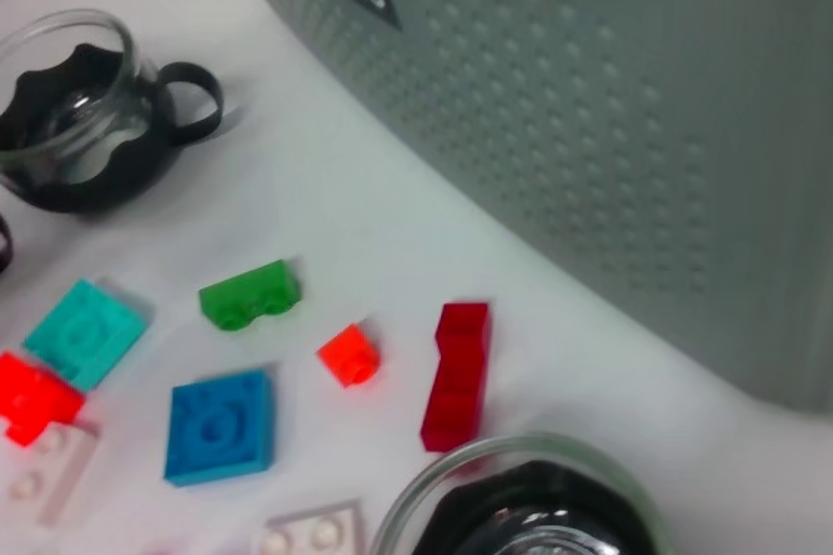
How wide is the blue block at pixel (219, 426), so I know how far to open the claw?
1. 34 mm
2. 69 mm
1
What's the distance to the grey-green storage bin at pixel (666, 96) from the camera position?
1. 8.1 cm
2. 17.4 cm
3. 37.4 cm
2
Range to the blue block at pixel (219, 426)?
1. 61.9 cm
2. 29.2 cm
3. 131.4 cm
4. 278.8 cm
2
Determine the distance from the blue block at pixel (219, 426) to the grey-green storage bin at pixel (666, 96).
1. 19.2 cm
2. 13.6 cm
1
